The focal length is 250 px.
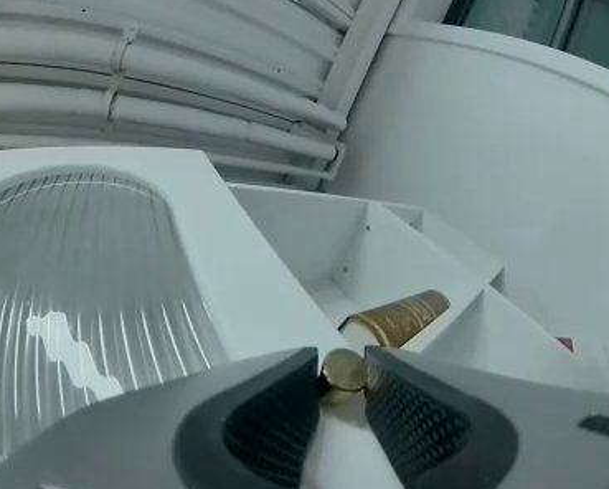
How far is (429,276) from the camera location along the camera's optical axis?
0.467m

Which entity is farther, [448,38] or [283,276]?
[448,38]

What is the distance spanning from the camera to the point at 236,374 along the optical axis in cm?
8.4

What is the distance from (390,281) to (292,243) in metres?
0.236

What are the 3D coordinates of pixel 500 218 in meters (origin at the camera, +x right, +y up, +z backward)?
(0.762, 0.093, -0.794)

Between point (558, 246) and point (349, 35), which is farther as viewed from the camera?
point (349, 35)

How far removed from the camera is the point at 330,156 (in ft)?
3.959

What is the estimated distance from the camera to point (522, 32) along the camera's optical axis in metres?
0.819

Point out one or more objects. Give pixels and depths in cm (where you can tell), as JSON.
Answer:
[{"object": "knob", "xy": [344, 372], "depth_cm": 10.4}, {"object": "pane", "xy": [37, 322]}]

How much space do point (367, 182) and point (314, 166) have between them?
303 millimetres

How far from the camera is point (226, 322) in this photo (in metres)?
0.130

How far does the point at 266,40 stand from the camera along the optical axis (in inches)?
41.45

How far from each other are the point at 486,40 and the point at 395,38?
0.533 metres

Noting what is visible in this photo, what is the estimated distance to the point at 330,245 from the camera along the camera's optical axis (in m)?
0.575

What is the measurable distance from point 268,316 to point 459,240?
2.325ft

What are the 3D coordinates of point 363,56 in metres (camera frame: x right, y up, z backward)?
(0.305, 1.038, -1.140)

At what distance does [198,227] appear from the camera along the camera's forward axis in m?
0.163

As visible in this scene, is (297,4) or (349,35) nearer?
(297,4)
